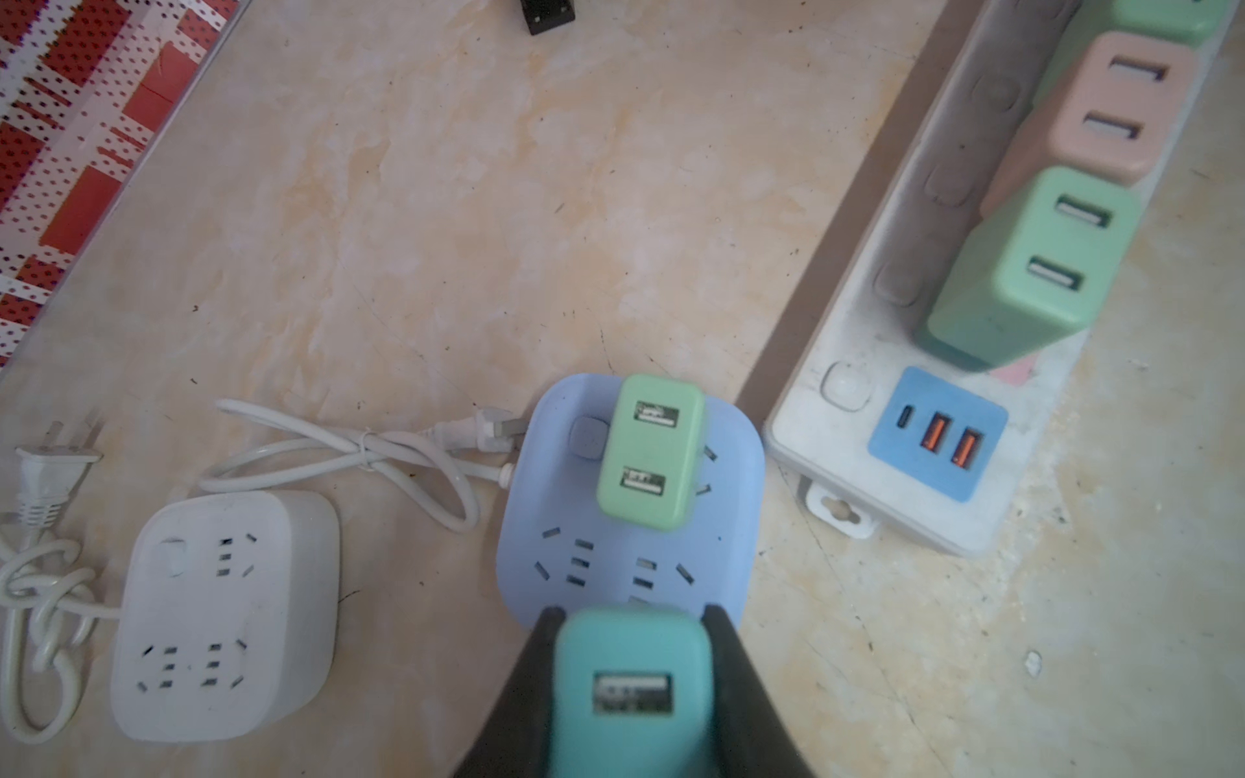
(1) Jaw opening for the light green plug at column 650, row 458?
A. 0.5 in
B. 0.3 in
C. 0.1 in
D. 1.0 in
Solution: D. 1.0 in
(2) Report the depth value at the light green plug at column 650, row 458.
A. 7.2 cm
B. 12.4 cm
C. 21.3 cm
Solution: B. 12.4 cm
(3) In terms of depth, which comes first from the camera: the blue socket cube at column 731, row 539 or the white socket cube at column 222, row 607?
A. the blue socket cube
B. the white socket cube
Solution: A. the blue socket cube
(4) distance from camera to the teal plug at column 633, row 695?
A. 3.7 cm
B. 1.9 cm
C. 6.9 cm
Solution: C. 6.9 cm
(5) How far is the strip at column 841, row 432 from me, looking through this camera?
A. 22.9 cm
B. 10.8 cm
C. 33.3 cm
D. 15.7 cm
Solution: D. 15.7 cm
